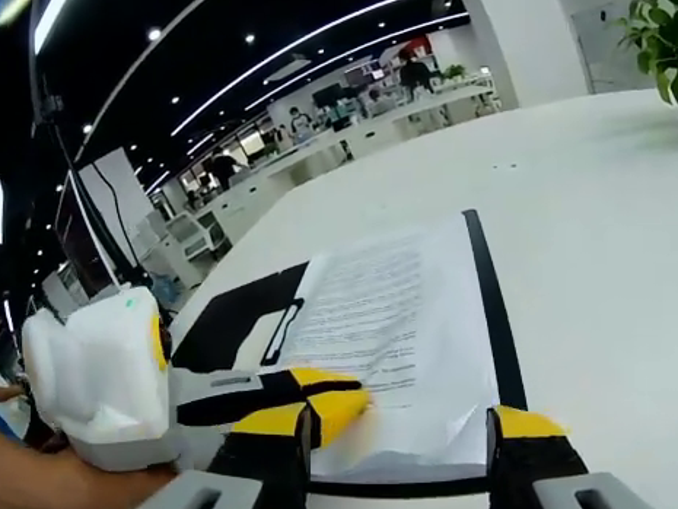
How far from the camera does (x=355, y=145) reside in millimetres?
2313

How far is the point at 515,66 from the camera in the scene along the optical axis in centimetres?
190.0

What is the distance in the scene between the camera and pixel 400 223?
0.421 metres

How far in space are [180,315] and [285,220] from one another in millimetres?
350

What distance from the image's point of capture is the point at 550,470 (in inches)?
2.02

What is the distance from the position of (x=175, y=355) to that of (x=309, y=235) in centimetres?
32.3

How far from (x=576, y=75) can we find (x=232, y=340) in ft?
10.022

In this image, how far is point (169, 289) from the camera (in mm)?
3337

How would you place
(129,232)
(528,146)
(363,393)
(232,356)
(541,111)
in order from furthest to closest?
(129,232) > (541,111) > (528,146) > (232,356) > (363,393)

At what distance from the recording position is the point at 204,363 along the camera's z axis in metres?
0.366

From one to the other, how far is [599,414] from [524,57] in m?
2.807

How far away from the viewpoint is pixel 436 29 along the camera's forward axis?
499.8 centimetres

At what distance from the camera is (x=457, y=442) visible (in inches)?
5.01

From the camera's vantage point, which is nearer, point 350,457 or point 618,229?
point 350,457

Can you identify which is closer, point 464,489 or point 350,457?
point 464,489

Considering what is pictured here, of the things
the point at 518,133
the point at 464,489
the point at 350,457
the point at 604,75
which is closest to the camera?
the point at 464,489

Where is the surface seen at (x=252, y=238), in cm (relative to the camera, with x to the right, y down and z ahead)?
(-23.0, -4.4, 80.0)

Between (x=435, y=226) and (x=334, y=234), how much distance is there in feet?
0.668

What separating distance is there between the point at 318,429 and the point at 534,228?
27.0cm

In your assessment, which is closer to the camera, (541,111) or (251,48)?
(541,111)

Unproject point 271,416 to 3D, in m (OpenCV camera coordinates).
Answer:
(-0.026, 0.056, 0.096)

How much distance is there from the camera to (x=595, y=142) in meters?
0.366

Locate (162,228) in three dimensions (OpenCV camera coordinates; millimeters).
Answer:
(-2141, -346, 3269)
